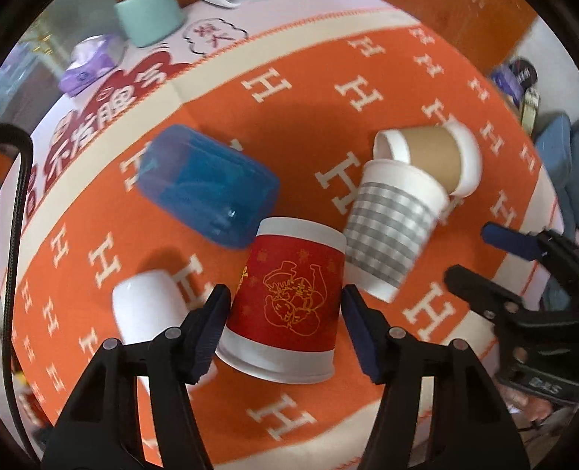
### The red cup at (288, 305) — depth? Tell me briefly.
Roughly 4.1 inches.

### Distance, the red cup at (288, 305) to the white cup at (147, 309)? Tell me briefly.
roughly 4.4 inches

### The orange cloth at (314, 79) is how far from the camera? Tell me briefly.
Looks like 9.0 inches.

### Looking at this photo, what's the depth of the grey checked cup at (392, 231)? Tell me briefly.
5.4 inches or so.

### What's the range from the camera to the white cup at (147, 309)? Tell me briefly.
About 5.5 inches from the camera.

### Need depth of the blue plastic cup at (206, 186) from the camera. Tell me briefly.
5.9 inches or so.

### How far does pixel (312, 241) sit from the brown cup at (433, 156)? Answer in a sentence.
That's roughly 5.0 inches.

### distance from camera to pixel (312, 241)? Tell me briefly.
Estimated at 4.6 inches.

